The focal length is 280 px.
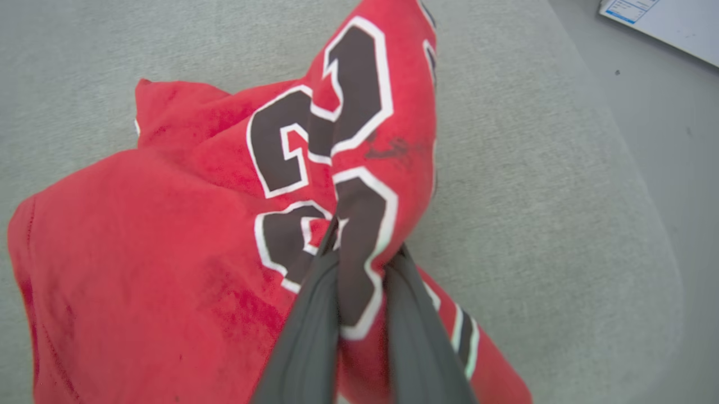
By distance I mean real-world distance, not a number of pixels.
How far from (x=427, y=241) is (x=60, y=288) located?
221mm

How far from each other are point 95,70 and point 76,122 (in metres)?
0.041

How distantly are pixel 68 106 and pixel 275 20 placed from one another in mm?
155

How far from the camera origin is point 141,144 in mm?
174

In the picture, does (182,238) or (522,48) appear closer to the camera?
(182,238)

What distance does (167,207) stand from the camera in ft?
0.535

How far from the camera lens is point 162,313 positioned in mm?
157

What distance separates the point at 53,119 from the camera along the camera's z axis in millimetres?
177

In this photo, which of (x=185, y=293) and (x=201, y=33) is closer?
(x=185, y=293)

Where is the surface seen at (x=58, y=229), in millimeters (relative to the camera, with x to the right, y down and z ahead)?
(-184, 19, 160)

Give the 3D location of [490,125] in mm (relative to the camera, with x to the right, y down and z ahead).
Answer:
(85, -47, 176)

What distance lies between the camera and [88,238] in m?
0.161

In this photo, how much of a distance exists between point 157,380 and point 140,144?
14.3 cm

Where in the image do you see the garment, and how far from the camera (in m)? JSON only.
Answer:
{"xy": [140, 252], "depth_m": 0.163}

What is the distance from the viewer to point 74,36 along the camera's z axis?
193mm

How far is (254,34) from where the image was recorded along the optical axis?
0.185m

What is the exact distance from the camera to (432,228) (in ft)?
0.526
